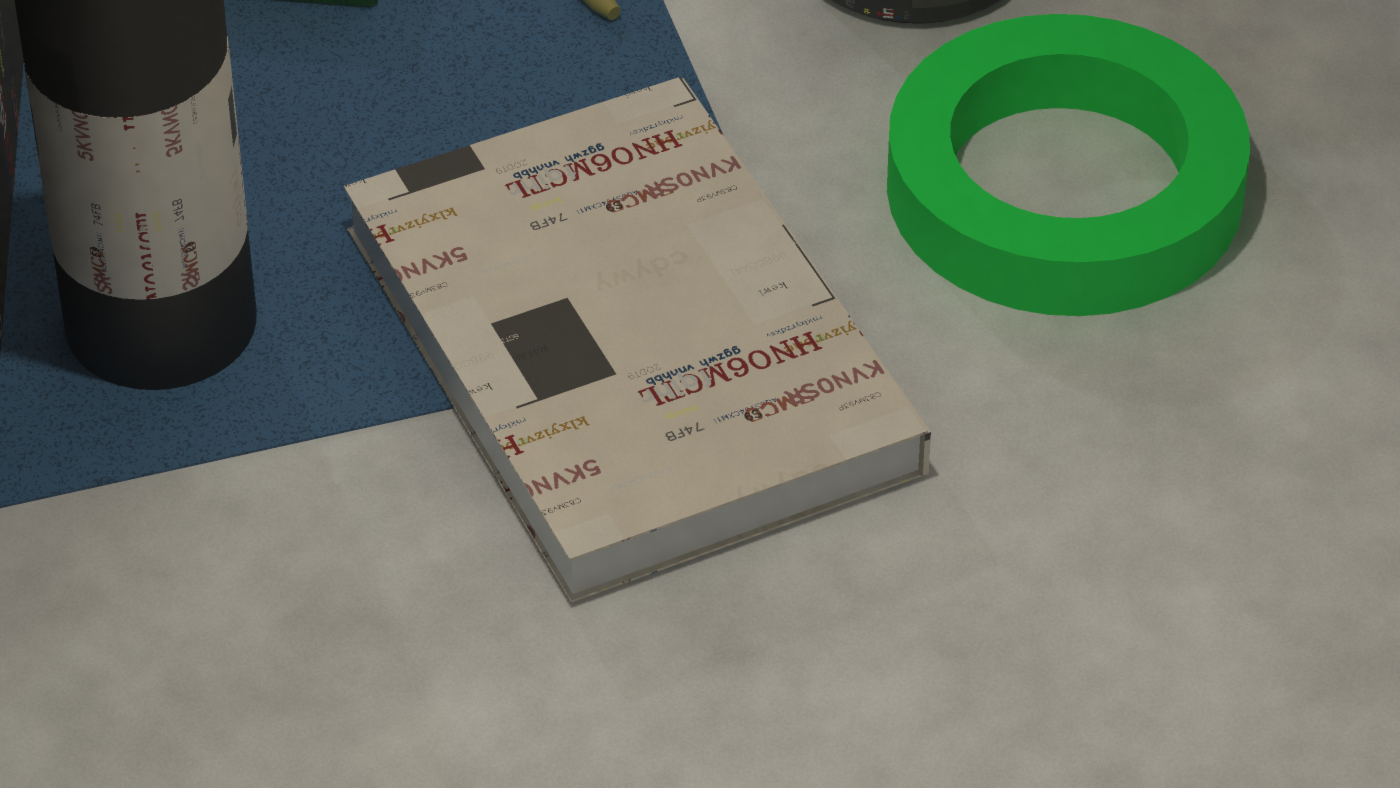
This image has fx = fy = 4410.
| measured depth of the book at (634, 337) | 135cm |
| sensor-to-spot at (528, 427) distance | 132cm |
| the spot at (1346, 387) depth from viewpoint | 136cm |
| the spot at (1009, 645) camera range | 129cm |
